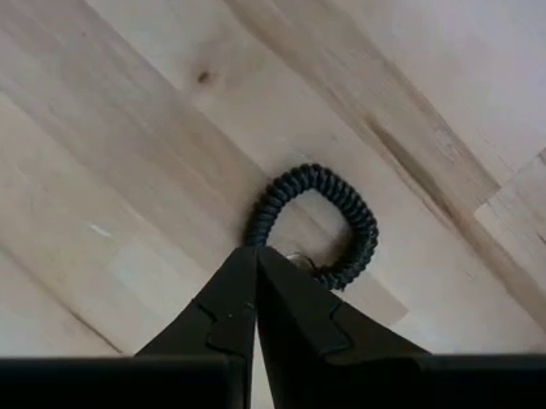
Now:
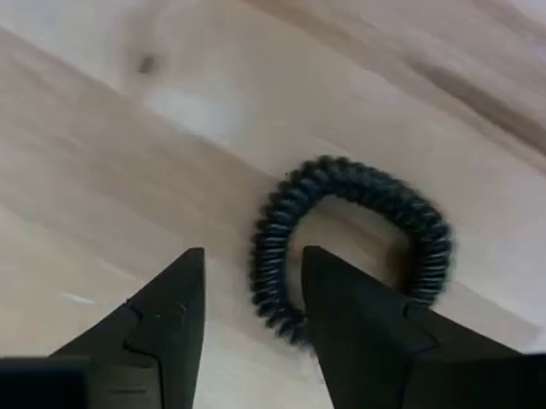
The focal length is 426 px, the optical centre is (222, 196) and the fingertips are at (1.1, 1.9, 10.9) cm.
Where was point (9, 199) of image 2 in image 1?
[73, 146]
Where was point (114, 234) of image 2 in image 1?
[144, 189]
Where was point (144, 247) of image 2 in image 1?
[164, 203]
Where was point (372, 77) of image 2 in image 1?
[345, 125]
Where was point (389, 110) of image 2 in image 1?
[352, 147]
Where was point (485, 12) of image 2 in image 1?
[414, 102]
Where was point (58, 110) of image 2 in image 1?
[131, 91]
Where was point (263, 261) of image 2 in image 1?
[252, 236]
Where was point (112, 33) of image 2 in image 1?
[186, 51]
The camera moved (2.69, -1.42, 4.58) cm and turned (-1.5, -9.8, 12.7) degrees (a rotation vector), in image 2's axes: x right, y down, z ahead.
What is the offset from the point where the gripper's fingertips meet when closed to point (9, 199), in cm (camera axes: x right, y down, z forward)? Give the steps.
In image 1: (73, 146)
Lens distortion: small
Without the rotation = (73, 146) rotated by (1.5, 9.8, -12.7) degrees = (142, 162)
Disparity in x = 142 - 9 = 133 px
Pixels from centre = 142 - 222 = -80 px
Depth = (focal length × move right - pixels from centre × move ahead) / disparity = (426 × 2.69 - (-80) × 4.58) / 133 = (1145.94 - (-366.4)) / 133 = 1512.34 / 133 = 11.4 cm
Right of the camera = (x - centre x) × depth / focal length = (9 - 222) × 11.4 / 426 = -5.7 cm
Down from the camera = (y - centre y) × depth / focal length = (199 - 196) × 11.4 / 426 = 0.1 cm
Offset = (right, down, depth) - fingertips = (-5.7, 0.1, 11.4) - (1.1, 1.9, 10.9) = (-6.8, -1.8, 0.5) cm
Between the fingers? no
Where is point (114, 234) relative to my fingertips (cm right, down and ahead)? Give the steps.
In image 1: (144, 189)
Lens distortion: small
Without the rotation = (144, 189) rotated by (1.5, 9.8, -12.7) degrees = (216, 187)
Disparity in x = 216 - 114 = 102 px
Pixels from centre = 216 - 222 = -6 px
Depth = (focal length × move right - pixels from centre × move ahead) / disparity = (426 × 2.69 - (-6) × 4.58) / 102 = (1145.94 - (-27.48)) / 102 = 1173.42 / 102 = 11.5 cm
Right of the camera = (x - centre x) × depth / focal length = (114 - 222) × 11.5 / 426 = -2.9 cm
Down from the camera = (y - centre y) × depth / focal length = (234 - 196) × 11.5 / 426 = 1.0 cm
Offset = (right, down, depth) - fingertips = (-2.9, 1.0, 11.5) - (1.1, 1.9, 10.9) = (-4.0, -0.9, 0.6) cm
Between the fingers? maybe
